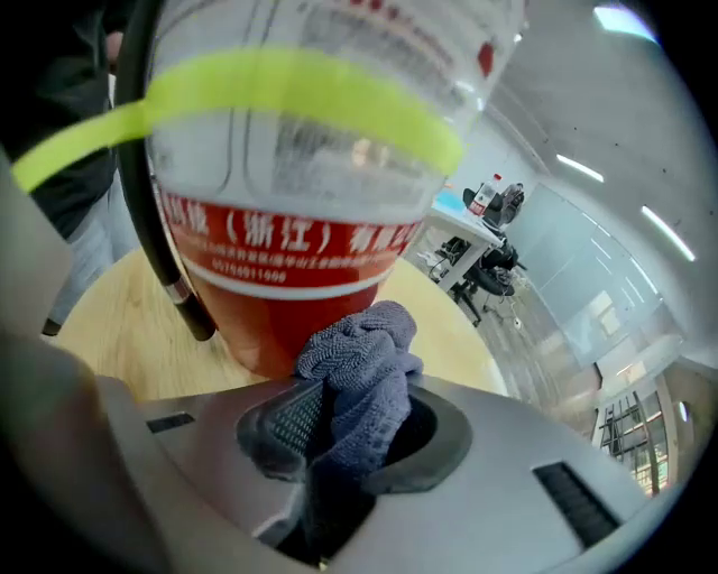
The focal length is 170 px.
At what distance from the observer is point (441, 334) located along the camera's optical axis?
0.748ft

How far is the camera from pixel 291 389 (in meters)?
0.073

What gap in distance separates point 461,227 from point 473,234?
0.318 feet

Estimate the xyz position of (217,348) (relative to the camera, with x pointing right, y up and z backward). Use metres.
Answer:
(-0.126, -0.058, -0.123)

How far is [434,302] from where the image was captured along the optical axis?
0.272 metres

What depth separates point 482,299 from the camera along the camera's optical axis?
175.9 cm

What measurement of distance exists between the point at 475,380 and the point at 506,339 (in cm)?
199.4

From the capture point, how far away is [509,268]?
1.081m

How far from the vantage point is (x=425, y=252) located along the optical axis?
200.2 centimetres

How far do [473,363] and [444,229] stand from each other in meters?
0.559

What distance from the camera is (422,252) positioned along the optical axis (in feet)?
6.497

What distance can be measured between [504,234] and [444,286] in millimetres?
657

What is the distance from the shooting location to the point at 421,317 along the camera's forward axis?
238 mm

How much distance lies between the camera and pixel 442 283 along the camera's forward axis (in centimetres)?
90.7

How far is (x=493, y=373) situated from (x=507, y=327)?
2132 millimetres

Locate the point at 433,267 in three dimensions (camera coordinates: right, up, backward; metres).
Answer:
(0.891, 0.200, -1.846)

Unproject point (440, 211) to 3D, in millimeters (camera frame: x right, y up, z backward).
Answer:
(299, 262, -540)
